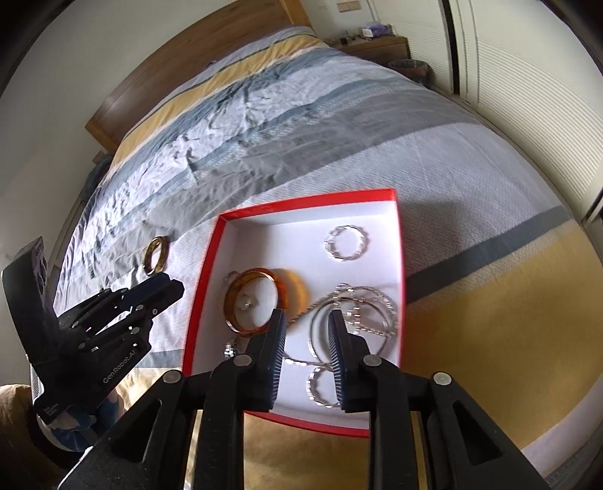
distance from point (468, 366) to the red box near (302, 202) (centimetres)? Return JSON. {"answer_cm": 21.6}
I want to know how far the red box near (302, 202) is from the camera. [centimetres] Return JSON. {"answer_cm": 23.0}
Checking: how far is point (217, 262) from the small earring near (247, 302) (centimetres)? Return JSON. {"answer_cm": 6.2}
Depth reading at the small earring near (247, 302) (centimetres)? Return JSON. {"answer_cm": 24.1}
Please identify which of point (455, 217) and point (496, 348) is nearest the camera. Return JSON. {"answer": "point (496, 348)"}
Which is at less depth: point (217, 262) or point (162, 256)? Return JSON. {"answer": "point (217, 262)"}
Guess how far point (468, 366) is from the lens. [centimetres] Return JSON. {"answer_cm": 13.6}
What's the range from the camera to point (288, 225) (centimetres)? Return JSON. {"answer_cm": 26.3}
